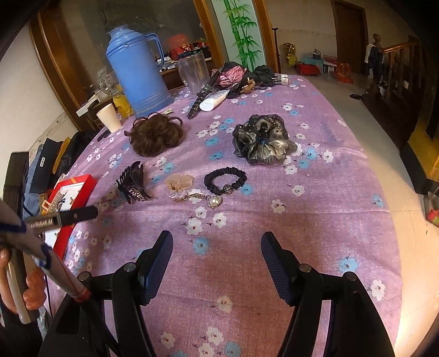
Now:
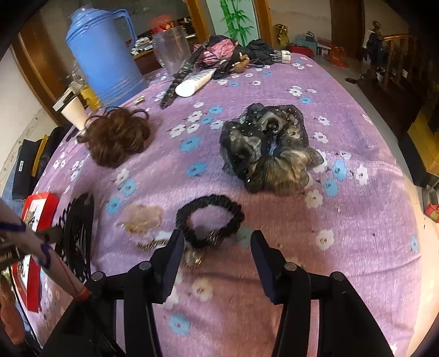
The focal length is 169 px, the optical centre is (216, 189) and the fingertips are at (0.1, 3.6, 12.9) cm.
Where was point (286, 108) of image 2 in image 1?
[271, 116]
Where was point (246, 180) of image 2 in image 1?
[247, 157]
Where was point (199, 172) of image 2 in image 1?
[219, 157]
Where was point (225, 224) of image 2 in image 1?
[235, 181]
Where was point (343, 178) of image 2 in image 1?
[313, 159]
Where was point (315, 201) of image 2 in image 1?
[292, 171]
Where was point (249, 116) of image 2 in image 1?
[250, 122]
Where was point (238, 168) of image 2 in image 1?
[243, 149]
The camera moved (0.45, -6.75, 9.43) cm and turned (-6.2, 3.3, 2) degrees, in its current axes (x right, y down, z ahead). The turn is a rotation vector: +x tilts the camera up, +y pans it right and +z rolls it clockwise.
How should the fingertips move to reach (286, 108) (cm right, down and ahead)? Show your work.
Same point in image 1: (271, 116)
Lens distortion: noticeable, but triangulation still works here
Corrected for the turn = (271, 116) rotated by (6.2, -3.3, -2) degrees = (260, 93)
Shift in x = 260 - 286 = -26 px
Pixels from centre = 260 - 216 = 44 px
Depth = (focal length · move right - pixels from centre · move ahead) / shift = (169 · 0.45 - 44 · 9.43) / (-26) = (76.05 - 414.92) / (-26) = -338.87 / (-26) = 13.0 cm
Right of the camera ≈ 6.3 cm
Down from the camera ≈ -7.3 cm
Offset = (right, down, depth) - fingertips = (6.3, -7.3, 13.0) - (0.1, 3.6, 12.9) = (6.2, -10.9, 0.1) cm
Would closing now pinch that exact spot? no
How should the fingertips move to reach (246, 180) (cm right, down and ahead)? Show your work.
Same point in image 1: (247, 157)
Lens distortion: small
Corrected for the turn = (247, 157) rotated by (6.2, -3.3, -2) degrees = (236, 137)
Shift in y = 137 - 180 = -43 px
Pixels from centre = 137 - 189 = -52 px
Depth = (focal length · move down - pixels from centre · move ahead) / shift = (169 · (-6.75) - (-52) · 9.43) / (-43) = (-1140.75 - (-490.36)) / (-43) = -650.39 / (-43) = 15.1 cm
Right of the camera = (x - centre x) · depth / focal length = (246 - 216) · 15.1 / 169 = 2.7 cm
Down from the camera = (y - centre y) · depth / focal length = (180 - 189) · 15.1 / 169 = -0.8 cm
Offset = (right, down, depth) - fingertips = (2.7, -0.8, 15.1) - (0.1, 3.6, 12.9) = (2.6, -4.4, 2.2) cm
Would closing now pinch that exact spot? no
